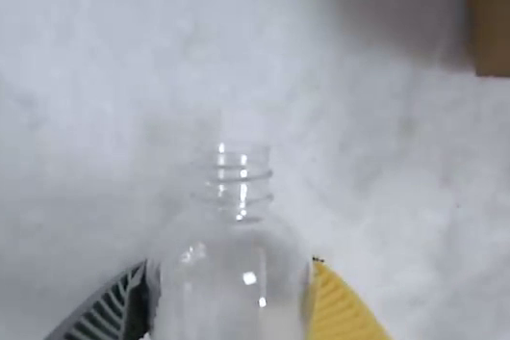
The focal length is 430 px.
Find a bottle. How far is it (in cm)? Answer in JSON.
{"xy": [229, 265], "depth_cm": 13.5}
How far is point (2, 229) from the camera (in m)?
0.134
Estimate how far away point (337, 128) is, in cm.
12.1
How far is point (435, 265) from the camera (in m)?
0.130
